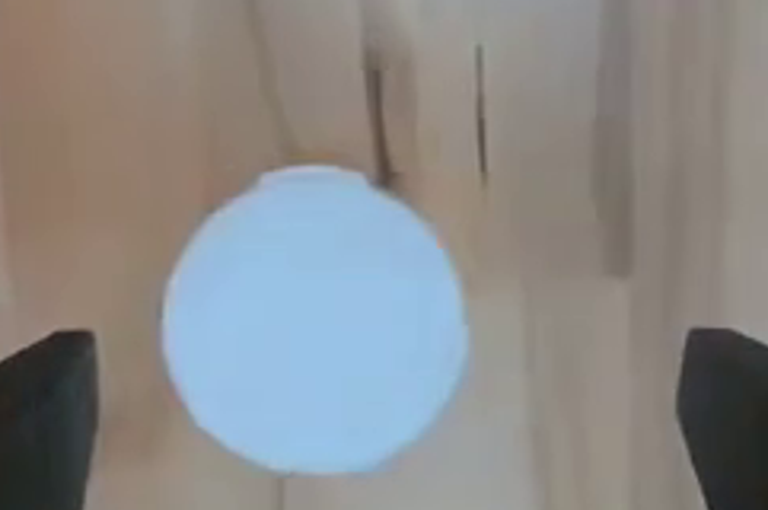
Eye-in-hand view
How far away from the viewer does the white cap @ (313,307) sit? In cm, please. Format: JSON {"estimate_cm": 15.2}
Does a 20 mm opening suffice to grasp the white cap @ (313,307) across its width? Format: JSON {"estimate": false}
